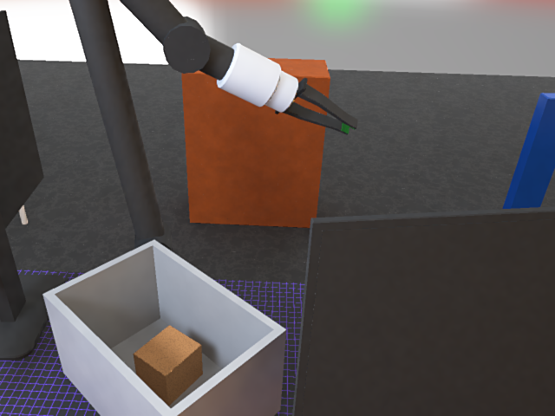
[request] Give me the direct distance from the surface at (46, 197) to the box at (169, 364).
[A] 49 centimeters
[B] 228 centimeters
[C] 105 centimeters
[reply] [B]
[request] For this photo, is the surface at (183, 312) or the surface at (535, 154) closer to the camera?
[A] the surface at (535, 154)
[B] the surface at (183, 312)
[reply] [B]
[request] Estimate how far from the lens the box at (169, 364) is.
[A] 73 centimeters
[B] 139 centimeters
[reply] [A]
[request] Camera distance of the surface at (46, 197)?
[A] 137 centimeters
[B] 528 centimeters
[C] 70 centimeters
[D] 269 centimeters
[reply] [D]
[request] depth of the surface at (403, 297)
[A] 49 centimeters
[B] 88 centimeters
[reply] [A]
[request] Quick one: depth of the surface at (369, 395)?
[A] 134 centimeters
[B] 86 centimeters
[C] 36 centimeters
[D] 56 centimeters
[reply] [D]
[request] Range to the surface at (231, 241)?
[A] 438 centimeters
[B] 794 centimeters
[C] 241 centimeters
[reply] [C]
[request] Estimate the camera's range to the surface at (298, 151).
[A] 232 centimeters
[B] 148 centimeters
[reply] [A]
